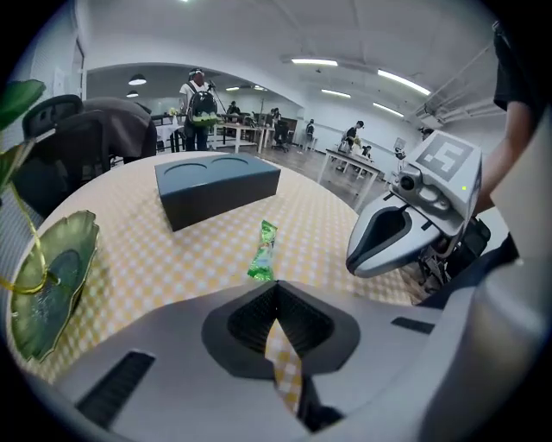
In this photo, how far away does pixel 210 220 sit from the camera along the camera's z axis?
0.729ft

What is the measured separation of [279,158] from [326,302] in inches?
150.41

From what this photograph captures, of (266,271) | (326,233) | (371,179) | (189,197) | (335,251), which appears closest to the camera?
(266,271)

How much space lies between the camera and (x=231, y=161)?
11.32 inches

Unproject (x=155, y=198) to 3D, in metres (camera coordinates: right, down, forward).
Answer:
(-0.272, -0.043, 0.233)

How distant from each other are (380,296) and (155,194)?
49.9cm

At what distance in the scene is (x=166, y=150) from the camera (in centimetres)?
228.9

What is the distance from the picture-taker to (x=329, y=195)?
40.6cm

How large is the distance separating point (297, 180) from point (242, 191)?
252 millimetres

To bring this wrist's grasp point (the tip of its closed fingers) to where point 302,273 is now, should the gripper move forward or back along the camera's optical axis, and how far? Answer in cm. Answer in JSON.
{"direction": "forward", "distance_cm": 6.9}

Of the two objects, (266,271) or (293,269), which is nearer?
(266,271)

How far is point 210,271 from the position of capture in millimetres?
153

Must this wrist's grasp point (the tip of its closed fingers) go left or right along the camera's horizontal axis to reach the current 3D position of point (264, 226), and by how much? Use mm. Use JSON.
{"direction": "left", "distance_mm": 26}

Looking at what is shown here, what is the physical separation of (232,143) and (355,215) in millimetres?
4370

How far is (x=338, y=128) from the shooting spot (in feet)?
15.292

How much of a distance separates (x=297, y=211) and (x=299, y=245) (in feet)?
0.325

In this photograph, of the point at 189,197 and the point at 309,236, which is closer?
the point at 189,197

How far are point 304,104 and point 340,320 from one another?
712.8 centimetres

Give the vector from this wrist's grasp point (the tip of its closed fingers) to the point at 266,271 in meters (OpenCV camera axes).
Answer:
(-0.018, 0.009, 0.032)

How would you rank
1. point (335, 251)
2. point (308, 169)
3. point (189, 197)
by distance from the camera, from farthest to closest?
1. point (308, 169)
2. point (335, 251)
3. point (189, 197)

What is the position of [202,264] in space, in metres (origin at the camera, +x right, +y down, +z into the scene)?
(-0.099, 0.065, 0.157)

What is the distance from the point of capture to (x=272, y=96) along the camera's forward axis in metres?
4.075

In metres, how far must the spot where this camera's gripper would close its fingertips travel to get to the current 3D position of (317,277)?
0.094

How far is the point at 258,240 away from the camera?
211 millimetres

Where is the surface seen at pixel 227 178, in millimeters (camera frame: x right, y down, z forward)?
(-84, -68, 215)

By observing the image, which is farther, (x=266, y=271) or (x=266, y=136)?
(x=266, y=136)

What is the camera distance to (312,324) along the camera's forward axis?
6.2 centimetres
